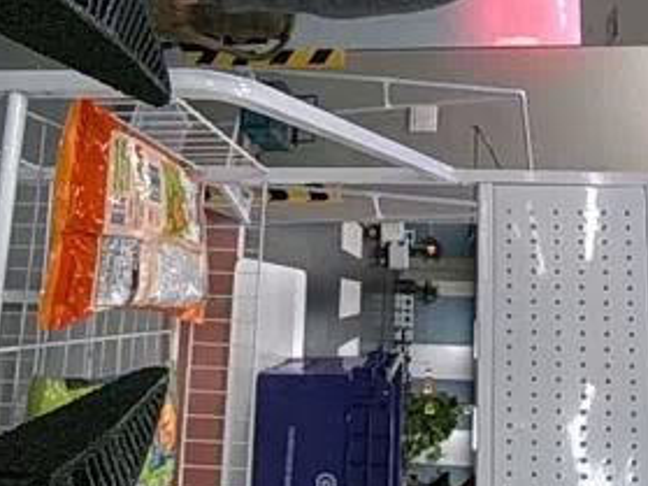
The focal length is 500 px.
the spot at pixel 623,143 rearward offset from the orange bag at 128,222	162 centimeters
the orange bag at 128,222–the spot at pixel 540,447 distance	45 centimeters
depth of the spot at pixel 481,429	52 centimeters
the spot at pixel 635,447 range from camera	49 centimeters
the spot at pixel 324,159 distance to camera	230 centimeters
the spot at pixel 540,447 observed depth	51 centimeters
